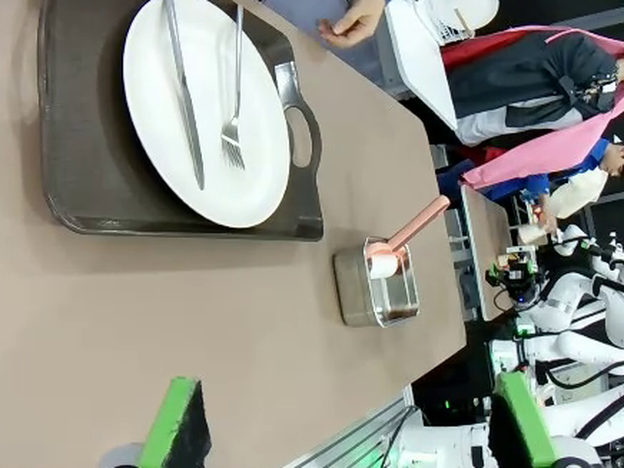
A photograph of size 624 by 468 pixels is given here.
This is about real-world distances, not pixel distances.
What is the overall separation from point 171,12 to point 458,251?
6.282 ft

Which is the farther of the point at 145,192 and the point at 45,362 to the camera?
the point at 145,192

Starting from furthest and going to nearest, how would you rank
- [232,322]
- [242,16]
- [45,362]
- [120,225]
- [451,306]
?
1. [451,306]
2. [242,16]
3. [232,322]
4. [120,225]
5. [45,362]

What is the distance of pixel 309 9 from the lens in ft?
9.153

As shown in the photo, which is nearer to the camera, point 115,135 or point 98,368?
point 98,368

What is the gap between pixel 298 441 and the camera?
0.556 meters

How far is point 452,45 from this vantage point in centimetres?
205.2

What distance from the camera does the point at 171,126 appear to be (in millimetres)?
462

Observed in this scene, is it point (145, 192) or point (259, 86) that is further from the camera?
point (259, 86)

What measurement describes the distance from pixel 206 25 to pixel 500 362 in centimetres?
195.9

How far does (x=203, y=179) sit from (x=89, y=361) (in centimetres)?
20.9

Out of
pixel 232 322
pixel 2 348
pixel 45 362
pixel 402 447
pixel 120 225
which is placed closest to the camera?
pixel 2 348

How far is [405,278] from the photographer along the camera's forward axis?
82.9cm

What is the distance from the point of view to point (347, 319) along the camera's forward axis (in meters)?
0.701

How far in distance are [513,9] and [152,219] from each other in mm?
5290

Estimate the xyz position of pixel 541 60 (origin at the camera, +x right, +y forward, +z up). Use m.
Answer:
(0.913, 1.869, 0.702)

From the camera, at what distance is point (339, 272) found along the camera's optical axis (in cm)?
70.4

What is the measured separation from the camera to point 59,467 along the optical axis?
304 mm

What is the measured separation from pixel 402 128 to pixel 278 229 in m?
0.626

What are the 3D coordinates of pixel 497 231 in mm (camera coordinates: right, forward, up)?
(977, 2628, 17)

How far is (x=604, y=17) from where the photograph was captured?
13.874 feet

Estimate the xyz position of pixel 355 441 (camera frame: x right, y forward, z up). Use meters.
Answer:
(0.082, 0.957, -0.405)

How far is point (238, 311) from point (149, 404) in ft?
0.500
